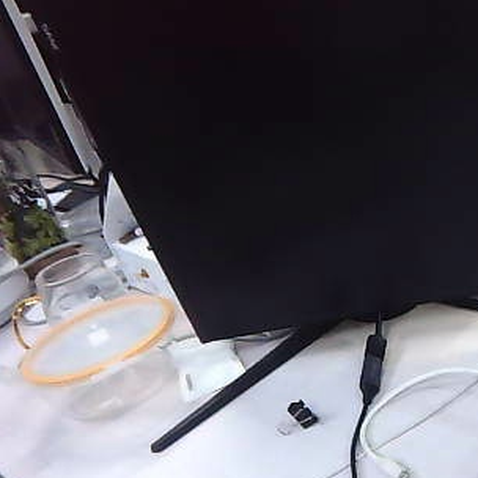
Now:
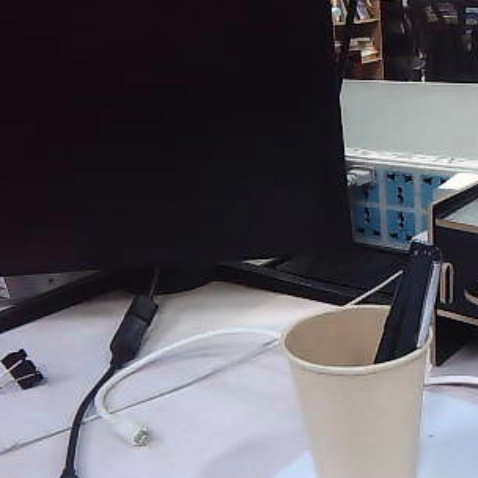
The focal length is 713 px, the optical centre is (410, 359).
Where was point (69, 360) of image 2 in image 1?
[331, 398]
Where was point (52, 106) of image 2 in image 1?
[295, 204]
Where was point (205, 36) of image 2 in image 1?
[408, 133]
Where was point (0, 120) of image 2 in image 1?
[258, 220]
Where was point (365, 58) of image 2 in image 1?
out of view
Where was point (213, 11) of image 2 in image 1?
[413, 112]
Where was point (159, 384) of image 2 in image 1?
[403, 419]
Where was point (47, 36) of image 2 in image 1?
[287, 154]
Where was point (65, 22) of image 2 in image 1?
[299, 141]
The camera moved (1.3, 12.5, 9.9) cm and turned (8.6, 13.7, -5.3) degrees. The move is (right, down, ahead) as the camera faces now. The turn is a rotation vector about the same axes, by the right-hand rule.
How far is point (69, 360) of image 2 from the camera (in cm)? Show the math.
Same point in image 1: (331, 398)
Lens distortion: small
Corrected for the turn = (331, 398) rotated by (-8.6, -13.7, 5.3) degrees = (138, 497)
Shift in y = 497 - 360 = 137 px
Pixels from centre = 497 - 359 = 138 px
Depth = (focal length · move down - pixels from centre · move ahead) / shift = (713 · 12.5 - 138 · 9.9) / 137 = (8912.5 - 1366.2) / 137 = 7546.3 / 137 = 55.1 cm
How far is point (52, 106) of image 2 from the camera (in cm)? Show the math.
Same point in image 1: (295, 204)
Lens distortion: small
Corrected for the turn = (295, 204) rotated by (-8.6, -13.7, 5.3) degrees = (125, 289)
Shift in y = 289 - 106 = 183 px
Pixels from centre = 289 - 359 = -70 px
Depth = (focal length · move down - pixels from centre · move ahead) / shift = (713 · 12.5 - (-70) · 9.9) / 183 = (8912.5 - (-693)) / 183 = 9605.5 / 183 = 52.5 cm
